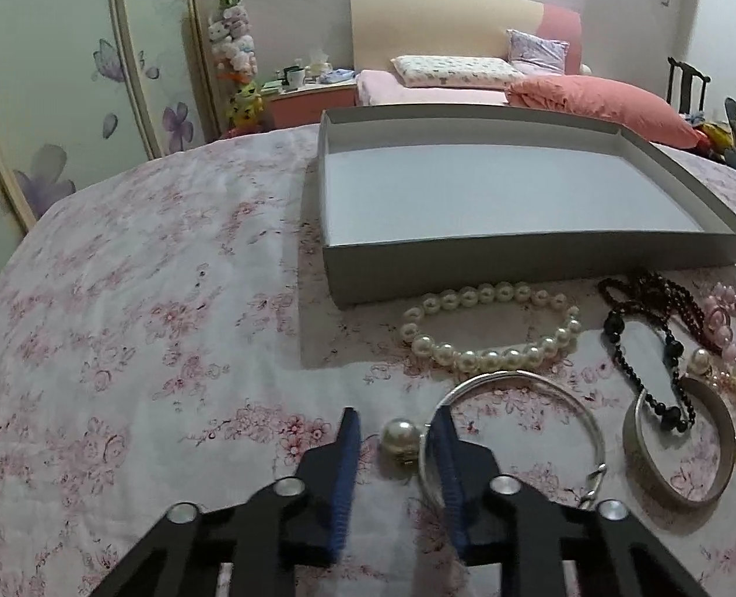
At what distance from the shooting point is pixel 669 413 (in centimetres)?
10.7

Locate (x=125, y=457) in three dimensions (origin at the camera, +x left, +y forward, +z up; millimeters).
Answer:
(107, 119, -65)

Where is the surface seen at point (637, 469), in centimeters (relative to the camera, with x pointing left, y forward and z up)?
(-10.5, 9.9, -6.5)

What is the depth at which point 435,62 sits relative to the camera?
5.303 feet

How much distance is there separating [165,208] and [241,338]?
178 mm

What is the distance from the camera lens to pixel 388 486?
0.110 metres

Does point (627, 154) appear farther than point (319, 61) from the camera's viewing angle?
No

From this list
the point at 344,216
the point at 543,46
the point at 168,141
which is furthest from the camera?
the point at 543,46

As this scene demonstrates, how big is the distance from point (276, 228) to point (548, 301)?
164 mm

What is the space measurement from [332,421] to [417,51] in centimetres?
222.8

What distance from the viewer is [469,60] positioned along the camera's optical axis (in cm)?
164.7

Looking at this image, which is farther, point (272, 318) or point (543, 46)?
point (543, 46)

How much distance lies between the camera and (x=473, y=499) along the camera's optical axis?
69 millimetres

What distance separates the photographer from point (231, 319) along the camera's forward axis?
0.555 ft

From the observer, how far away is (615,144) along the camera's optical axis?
0.307m

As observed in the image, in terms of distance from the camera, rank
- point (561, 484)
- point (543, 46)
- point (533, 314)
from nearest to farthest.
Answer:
point (561, 484), point (533, 314), point (543, 46)

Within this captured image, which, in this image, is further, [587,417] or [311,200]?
[311,200]

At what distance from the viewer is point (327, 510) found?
0.226 feet

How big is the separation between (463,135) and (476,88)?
1.617 meters

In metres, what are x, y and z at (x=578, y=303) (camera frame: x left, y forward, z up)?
(-0.108, 0.162, -0.001)

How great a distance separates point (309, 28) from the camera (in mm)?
1643

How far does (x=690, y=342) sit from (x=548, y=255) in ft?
0.333

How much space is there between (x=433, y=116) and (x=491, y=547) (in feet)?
1.074
